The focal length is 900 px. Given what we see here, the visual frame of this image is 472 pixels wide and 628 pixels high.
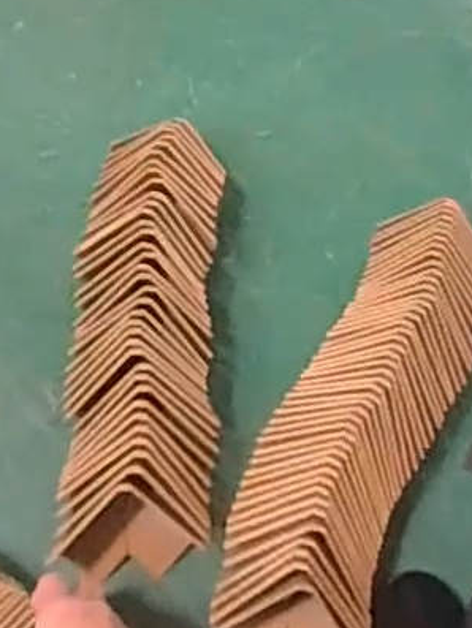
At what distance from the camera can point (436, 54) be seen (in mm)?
977

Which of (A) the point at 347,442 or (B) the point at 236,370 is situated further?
(B) the point at 236,370

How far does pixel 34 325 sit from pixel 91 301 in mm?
98

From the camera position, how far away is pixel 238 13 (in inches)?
39.49

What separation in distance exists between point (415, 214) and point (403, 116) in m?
0.18

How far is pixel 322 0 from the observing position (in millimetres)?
1010

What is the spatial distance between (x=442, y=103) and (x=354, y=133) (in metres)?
0.11

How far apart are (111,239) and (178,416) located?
17.1 cm

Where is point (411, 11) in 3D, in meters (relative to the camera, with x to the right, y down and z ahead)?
(0.203, -0.350, 0.999)

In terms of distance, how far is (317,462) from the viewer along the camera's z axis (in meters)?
0.72

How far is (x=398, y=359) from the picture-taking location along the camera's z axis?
29.59 inches

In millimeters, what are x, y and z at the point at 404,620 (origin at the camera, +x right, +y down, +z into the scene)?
(134, 240, 752)

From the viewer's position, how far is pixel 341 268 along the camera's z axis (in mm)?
888

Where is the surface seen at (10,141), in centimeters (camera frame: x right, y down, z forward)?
(-23.5, -18.0, 92.4)

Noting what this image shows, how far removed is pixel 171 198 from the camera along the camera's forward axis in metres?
0.82

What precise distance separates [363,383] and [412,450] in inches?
2.59

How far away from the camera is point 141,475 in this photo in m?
0.72

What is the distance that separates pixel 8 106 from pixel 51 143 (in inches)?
2.70

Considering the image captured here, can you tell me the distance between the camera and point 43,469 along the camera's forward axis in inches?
31.30
